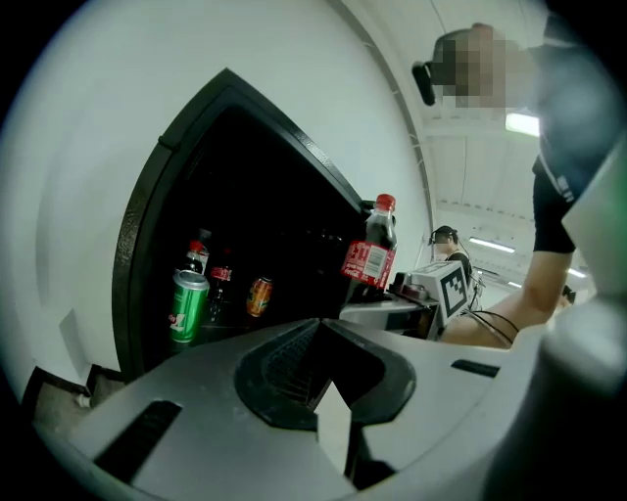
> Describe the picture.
A fisheye view over a gripper shows drinks in a dark, black-framed compartment, with a red-capped bottle of dark drink to the right and people in a white room beyond.
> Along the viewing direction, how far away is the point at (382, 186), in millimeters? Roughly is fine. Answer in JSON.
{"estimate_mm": 1077}
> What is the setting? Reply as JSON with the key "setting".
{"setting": "indoor room with white walls and ceiling lights"}
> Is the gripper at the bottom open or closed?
The gripper's jaws look closed, or nearly so, at their tips.
